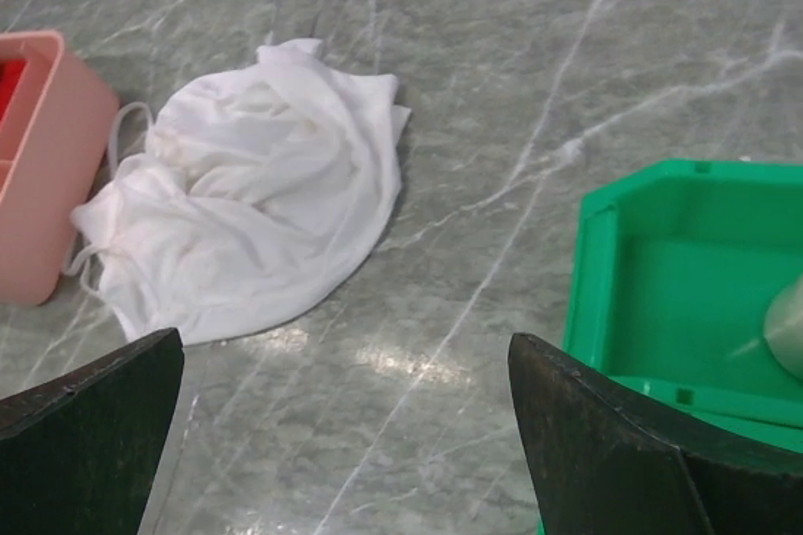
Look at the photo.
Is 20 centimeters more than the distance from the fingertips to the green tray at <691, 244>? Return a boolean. False
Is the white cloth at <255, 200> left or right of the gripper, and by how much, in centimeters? Approximately 7.8 centimeters left.
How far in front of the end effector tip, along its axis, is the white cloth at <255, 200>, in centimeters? 24.1 centimeters.
